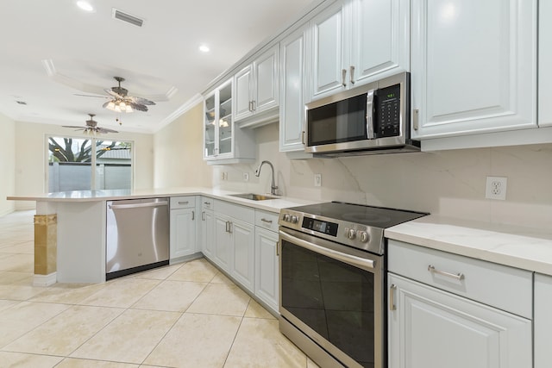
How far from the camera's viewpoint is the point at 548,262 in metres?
0.76

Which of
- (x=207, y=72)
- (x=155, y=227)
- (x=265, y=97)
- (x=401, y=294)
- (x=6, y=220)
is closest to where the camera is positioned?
(x=401, y=294)

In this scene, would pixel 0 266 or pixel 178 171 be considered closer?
pixel 0 266

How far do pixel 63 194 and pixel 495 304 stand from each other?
3.62 meters

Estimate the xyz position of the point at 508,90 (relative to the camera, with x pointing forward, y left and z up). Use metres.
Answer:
(1.03, -0.97, 0.39)

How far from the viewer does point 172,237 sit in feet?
10.1

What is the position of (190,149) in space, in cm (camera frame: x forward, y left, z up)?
(532, 185, 75)

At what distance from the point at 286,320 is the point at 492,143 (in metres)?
1.60

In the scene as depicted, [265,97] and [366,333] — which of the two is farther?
[265,97]

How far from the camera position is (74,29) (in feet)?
8.46

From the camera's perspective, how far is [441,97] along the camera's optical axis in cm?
122

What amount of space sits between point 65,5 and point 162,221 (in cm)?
225

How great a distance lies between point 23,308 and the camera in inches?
82.7

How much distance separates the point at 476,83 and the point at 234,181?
3004 mm

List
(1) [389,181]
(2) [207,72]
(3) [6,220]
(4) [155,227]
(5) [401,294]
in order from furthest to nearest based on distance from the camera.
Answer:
(3) [6,220], (2) [207,72], (4) [155,227], (1) [389,181], (5) [401,294]

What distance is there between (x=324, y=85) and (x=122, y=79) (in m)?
3.79

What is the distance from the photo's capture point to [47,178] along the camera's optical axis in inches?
284

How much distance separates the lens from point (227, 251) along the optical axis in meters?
2.58

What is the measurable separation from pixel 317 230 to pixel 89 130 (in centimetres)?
649

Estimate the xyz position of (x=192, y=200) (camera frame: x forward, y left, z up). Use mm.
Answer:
(3221, 1088, -214)

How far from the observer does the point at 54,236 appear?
2574 millimetres

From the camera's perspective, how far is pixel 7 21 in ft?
8.09

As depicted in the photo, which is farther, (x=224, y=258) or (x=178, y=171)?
(x=178, y=171)
